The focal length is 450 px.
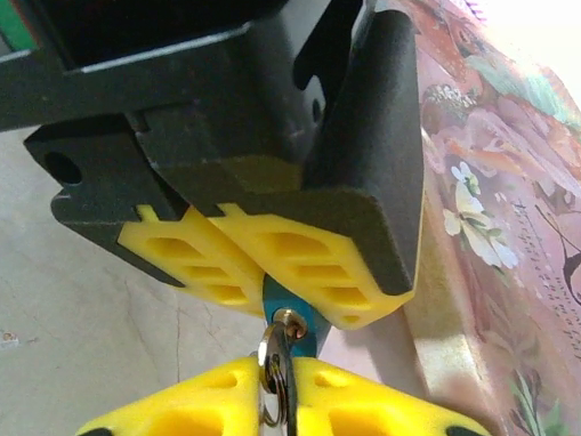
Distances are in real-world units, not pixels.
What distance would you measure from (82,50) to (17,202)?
0.394 feet

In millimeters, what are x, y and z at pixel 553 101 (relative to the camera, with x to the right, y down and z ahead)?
(132, -59, 230)

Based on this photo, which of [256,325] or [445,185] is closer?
[445,185]

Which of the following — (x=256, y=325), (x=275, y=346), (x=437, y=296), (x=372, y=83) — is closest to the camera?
(x=372, y=83)

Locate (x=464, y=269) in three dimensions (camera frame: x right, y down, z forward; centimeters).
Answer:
(4.4, 1.3, 11.5)

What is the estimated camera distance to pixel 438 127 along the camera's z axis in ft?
0.475

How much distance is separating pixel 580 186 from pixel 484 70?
2.53 inches

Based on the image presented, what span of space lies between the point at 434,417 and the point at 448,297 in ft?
0.148

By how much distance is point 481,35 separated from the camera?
0.679 feet

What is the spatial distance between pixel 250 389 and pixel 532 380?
0.239 ft

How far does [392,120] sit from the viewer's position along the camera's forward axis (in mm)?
63

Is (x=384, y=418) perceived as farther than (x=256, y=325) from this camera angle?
No

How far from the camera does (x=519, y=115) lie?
0.190 meters

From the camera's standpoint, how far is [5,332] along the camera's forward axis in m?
0.123

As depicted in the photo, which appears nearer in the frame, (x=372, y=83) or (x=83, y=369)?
(x=372, y=83)

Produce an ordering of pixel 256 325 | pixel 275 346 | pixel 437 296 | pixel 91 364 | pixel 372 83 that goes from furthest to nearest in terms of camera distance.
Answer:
pixel 256 325 > pixel 91 364 > pixel 437 296 > pixel 275 346 > pixel 372 83

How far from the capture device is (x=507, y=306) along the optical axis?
0.390ft

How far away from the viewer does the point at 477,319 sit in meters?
0.108

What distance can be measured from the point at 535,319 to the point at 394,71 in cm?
8.9

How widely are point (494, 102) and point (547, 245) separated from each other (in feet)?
0.210

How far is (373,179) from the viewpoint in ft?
0.176

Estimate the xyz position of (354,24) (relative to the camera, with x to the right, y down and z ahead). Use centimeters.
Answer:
(1.0, -2.9, 6.8)

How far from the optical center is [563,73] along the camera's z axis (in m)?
0.498
